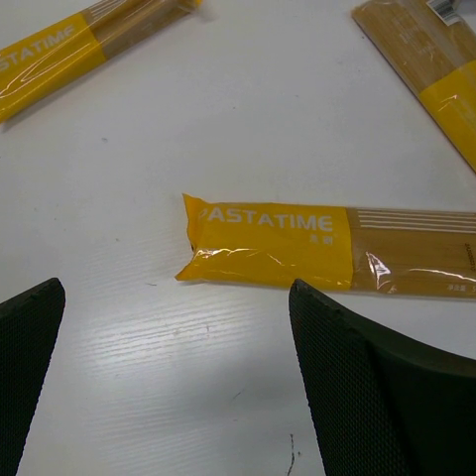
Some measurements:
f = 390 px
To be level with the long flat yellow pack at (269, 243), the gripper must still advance fourteen centimetres.
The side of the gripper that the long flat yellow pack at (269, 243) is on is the right.
